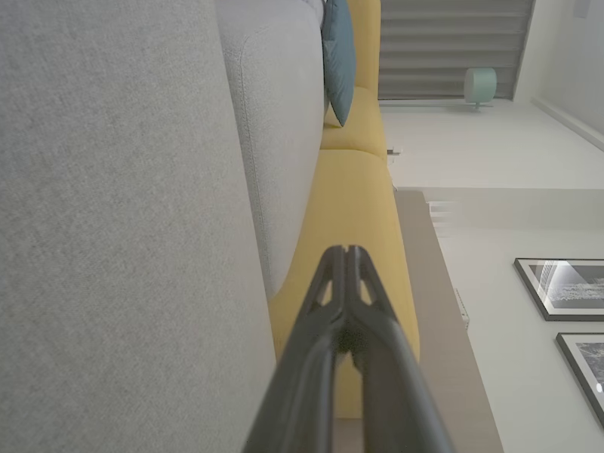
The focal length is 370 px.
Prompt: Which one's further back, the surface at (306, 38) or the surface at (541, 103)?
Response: The surface at (541, 103)

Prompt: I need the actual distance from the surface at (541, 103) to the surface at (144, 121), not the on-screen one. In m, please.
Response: 4.03 m

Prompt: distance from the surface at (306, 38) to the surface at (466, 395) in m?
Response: 1.09 m

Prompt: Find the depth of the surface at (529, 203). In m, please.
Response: 1.99 m

